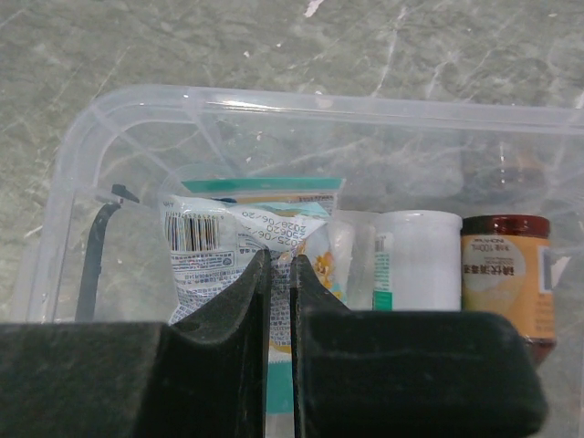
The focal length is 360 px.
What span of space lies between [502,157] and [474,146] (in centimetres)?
1.8

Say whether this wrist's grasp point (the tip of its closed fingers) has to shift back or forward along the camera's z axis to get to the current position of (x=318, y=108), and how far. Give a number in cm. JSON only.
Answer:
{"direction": "back", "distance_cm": 3.8}

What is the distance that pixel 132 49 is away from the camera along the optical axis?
0.818 feet

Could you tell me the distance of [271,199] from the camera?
17.8 cm

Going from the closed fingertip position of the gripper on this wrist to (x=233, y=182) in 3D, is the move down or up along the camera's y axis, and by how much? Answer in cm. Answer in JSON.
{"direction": "up", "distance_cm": 3.4}

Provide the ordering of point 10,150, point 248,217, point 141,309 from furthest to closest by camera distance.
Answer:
point 10,150 → point 141,309 → point 248,217

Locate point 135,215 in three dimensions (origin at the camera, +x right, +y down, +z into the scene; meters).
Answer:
(-0.105, 0.000, 0.229)

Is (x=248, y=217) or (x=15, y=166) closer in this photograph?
(x=248, y=217)

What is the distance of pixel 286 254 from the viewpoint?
0.153m

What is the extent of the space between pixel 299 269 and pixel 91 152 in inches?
2.96

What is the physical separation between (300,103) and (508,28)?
214 mm

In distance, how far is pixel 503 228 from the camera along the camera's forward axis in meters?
0.177

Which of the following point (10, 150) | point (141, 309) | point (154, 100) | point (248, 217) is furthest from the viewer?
point (10, 150)

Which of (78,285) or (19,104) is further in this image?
(19,104)

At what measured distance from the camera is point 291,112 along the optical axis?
110 millimetres

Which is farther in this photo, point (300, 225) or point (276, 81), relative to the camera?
point (276, 81)

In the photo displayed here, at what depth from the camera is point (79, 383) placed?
3.0cm

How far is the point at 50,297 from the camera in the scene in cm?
10.3

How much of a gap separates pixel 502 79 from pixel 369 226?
0.444 feet

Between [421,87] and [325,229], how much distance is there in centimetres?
12.9

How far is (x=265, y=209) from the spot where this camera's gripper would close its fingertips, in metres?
0.024

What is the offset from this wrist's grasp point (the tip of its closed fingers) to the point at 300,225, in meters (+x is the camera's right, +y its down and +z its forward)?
(0.004, -0.013, 0.008)

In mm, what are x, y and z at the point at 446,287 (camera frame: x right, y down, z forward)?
(71, 35, 173)

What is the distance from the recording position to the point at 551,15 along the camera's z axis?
24.2cm

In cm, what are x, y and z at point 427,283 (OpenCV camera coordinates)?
(6.2, 3.2, 17.4)

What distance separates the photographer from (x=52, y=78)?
0.813 feet

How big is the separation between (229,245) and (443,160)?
0.497 ft
